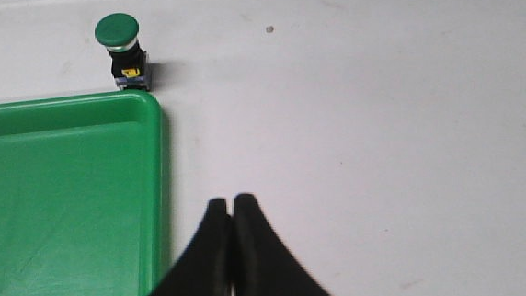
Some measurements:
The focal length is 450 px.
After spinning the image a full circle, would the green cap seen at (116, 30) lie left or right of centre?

left

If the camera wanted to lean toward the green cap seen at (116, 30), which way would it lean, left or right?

left

